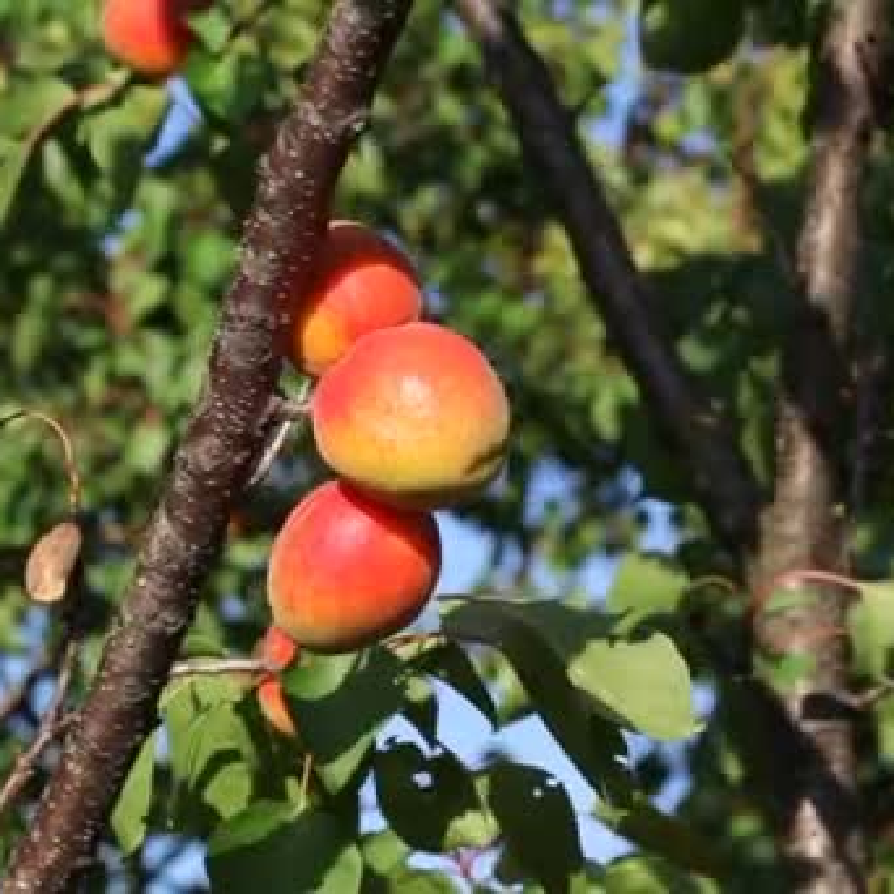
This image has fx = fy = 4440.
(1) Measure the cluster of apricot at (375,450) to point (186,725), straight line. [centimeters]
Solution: 19.4 cm.
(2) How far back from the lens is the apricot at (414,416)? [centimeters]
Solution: 101.7 cm.
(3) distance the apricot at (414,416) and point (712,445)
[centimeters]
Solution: 51.5 cm.
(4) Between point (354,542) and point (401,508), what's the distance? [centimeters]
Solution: 1.5 cm.
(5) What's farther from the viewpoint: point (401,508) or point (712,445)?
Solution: Point (712,445).
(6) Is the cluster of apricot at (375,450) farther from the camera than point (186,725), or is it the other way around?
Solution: Point (186,725).
